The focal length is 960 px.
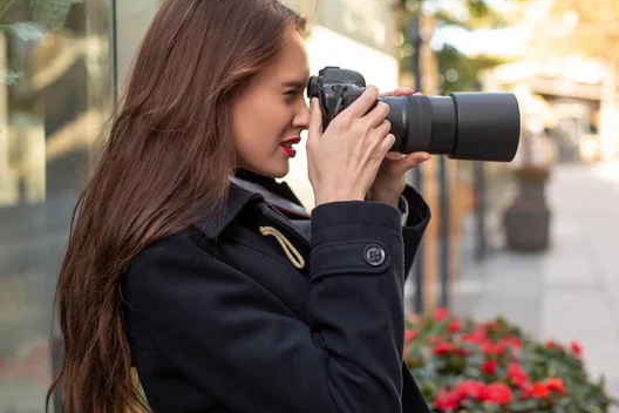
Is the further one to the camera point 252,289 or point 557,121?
point 557,121

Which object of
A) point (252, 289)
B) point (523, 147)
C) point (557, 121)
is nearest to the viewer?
point (252, 289)

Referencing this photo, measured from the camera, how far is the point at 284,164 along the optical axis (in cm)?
144

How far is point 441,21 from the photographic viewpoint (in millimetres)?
7929

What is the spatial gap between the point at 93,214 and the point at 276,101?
32 cm

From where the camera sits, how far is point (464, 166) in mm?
9678

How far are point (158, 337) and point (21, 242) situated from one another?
108 cm

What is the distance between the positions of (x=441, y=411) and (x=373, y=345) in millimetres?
1711

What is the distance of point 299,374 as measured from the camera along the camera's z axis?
1.25 m

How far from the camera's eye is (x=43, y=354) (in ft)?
7.62

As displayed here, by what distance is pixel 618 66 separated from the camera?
36.9 metres

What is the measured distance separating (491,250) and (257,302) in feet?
34.2

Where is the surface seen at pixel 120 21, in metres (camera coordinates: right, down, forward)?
(-0.43, -0.42, 2.18)

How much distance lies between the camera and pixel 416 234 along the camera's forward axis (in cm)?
166

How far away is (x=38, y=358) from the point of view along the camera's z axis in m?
2.32

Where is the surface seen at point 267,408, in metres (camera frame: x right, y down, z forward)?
(-0.06, 0.27, 1.29)

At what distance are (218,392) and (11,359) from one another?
1078 millimetres

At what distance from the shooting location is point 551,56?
2806 centimetres

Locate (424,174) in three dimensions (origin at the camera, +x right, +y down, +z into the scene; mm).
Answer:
(806, -225, 6703)

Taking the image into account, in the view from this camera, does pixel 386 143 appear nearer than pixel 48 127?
Yes

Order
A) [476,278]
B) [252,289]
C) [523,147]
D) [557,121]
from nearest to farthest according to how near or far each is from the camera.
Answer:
[252,289]
[476,278]
[523,147]
[557,121]

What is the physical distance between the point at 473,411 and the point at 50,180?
57.4 inches

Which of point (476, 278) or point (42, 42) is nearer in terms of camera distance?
point (42, 42)
